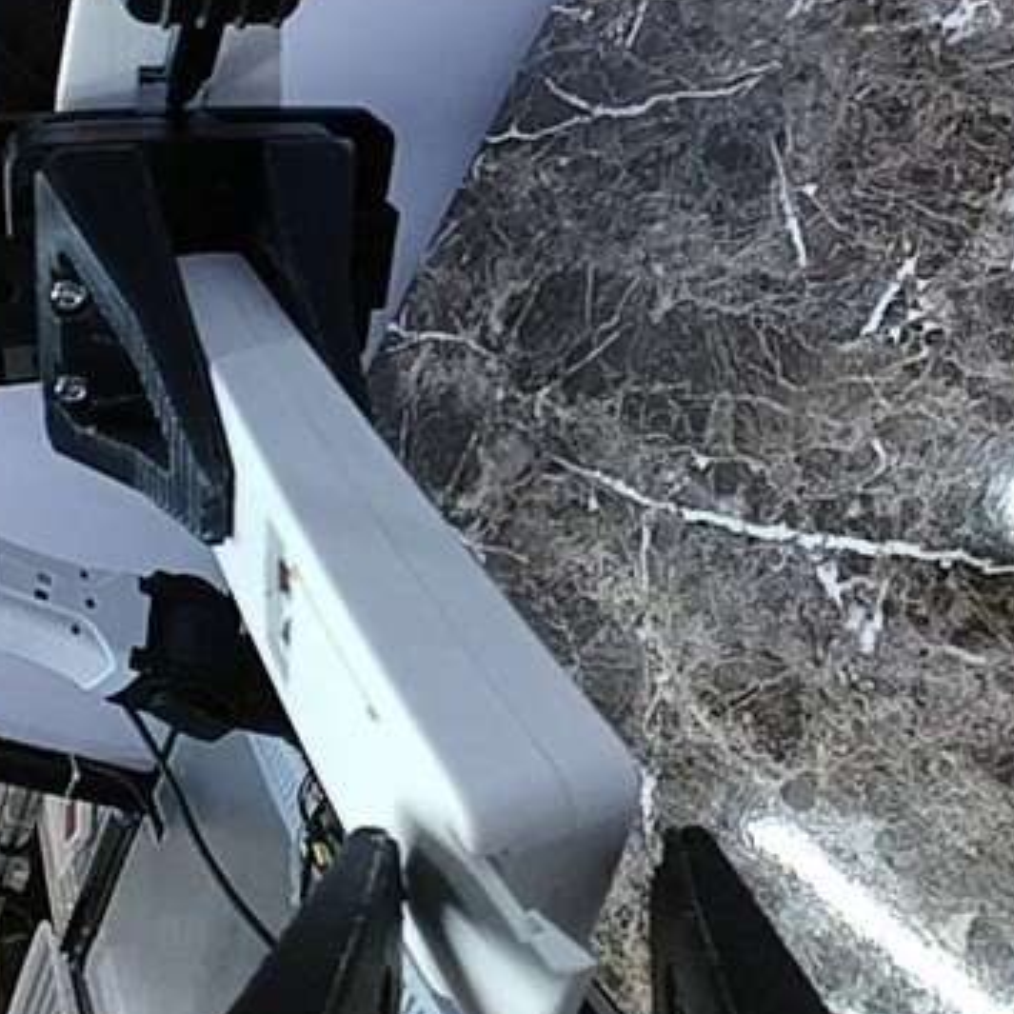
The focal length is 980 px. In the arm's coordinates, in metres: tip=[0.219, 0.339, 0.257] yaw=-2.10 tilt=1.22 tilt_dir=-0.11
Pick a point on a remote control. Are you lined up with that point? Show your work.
Remote control: pixel (369, 601)
Where the gripper would land if lowered straight down: (530, 870)
Error right in the image ~ -0.009 m
Error up in the image ~ 0.029 m
Image right, in the arm's axes = (cos(yaw), sin(yaw)) = (cos(-2.10), sin(-2.10)) = (-0.505, -0.863)
Image up, in the arm's axes = (-sin(yaw), cos(yaw)) = (0.863, -0.505)
Move = error right * image right + error up * image up = -0.009 * (-0.505, -0.863) + 0.029 * (0.863, -0.505) = (0.030, -0.007) m
Goal = tip + move = (0.219, 0.339) + (0.030, -0.007) = (0.249, 0.332) m
Length of the move = sqrt(0.030**2 + (-0.007)**2) = 0.031 m
Lined up (within 0.02 m)? 0.031 >= 0.02, so no
